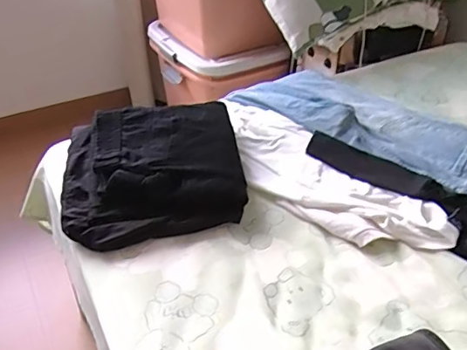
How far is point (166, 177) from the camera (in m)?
0.798
